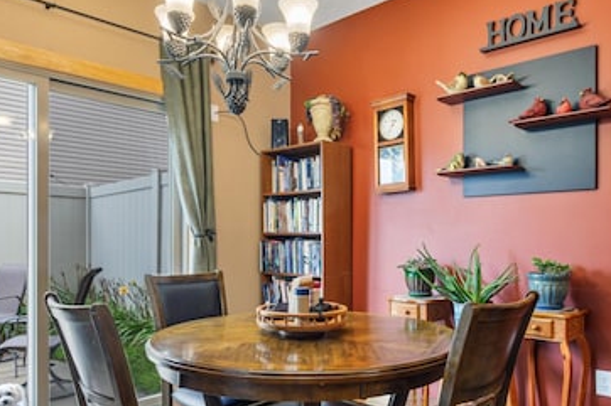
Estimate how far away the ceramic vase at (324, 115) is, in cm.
364.3
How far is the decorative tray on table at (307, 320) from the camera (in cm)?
182.0
